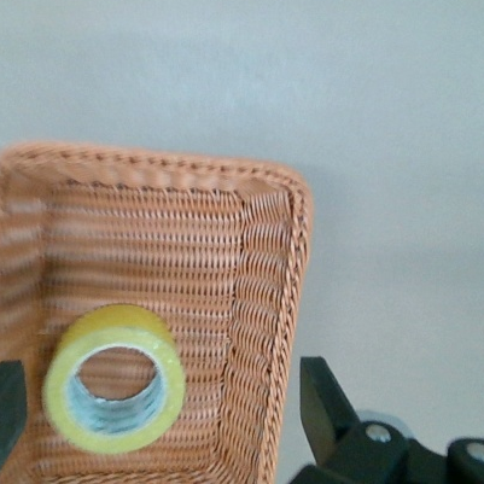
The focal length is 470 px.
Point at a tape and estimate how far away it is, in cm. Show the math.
Pixel: (98, 424)
Edge pixels: (88, 313), (133, 449)
Size in the image = √((133 − 88)² + (449 − 313)²) = 143 px
Physical size ≈ 11.7 cm
Distance = focal length × physical size ÷ size in the image = 470 × 11.7 ÷ 143 = 38.5 cm
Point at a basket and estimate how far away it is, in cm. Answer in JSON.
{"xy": [197, 239], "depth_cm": 40.6}
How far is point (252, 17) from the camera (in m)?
0.391
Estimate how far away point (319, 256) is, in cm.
42.9
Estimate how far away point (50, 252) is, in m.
0.392
